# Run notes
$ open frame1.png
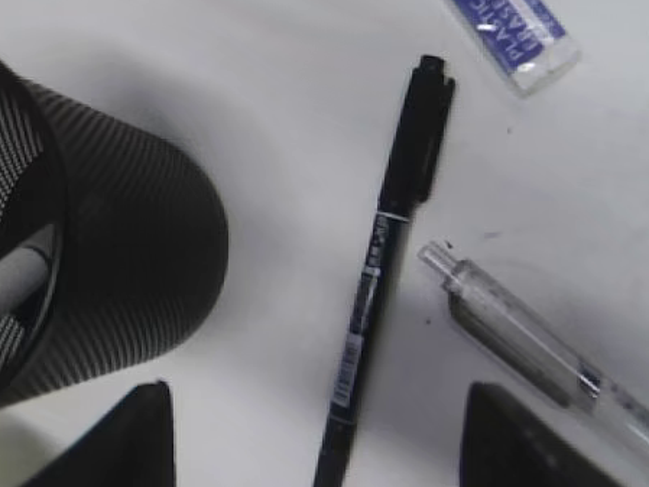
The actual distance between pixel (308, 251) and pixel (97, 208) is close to 97 millimetres.
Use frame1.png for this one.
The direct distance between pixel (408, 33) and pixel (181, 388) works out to 135 millimetres.
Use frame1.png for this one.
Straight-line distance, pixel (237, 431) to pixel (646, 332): 127 millimetres.
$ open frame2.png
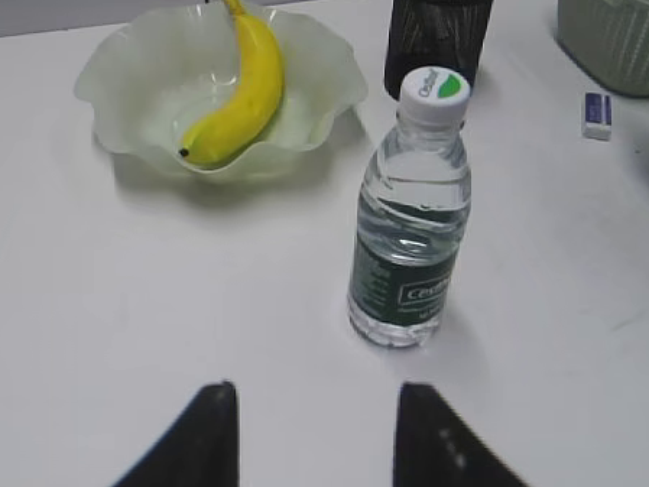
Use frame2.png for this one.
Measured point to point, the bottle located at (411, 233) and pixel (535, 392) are 132 millimetres apart.
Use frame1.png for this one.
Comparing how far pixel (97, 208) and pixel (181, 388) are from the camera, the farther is pixel (181, 388).
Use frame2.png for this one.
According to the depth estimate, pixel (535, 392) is 419 millimetres from the camera.
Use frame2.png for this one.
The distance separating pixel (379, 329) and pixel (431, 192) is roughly 104 millimetres.
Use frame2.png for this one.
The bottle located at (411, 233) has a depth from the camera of 365 millimetres.
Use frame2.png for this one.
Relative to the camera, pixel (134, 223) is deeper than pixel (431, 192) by 145 millimetres.
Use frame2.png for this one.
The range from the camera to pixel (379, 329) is 422 millimetres.
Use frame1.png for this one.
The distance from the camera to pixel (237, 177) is 232 millimetres.
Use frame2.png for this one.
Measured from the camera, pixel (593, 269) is 488 millimetres away.
